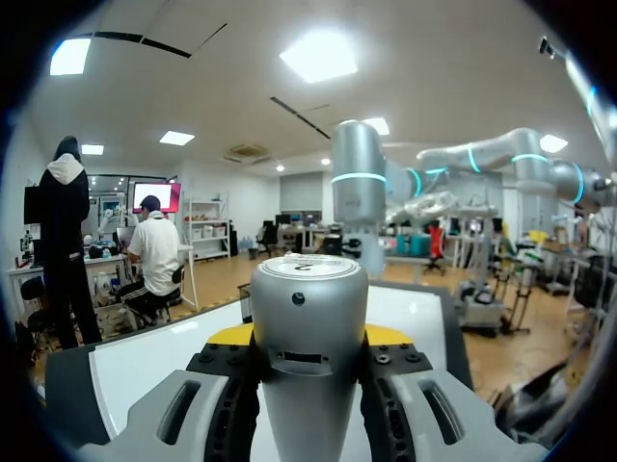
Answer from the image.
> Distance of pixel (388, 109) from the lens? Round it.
about 2.4 metres
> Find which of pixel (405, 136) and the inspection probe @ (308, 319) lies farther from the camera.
pixel (405, 136)
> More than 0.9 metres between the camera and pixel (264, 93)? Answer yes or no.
yes
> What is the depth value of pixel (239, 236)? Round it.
about 5.6 metres
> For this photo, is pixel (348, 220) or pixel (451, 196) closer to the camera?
pixel (348, 220)
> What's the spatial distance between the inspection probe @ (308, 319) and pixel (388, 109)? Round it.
about 3.2 metres
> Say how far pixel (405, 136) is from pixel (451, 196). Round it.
about 2.5 metres
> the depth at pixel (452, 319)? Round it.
about 0.5 metres
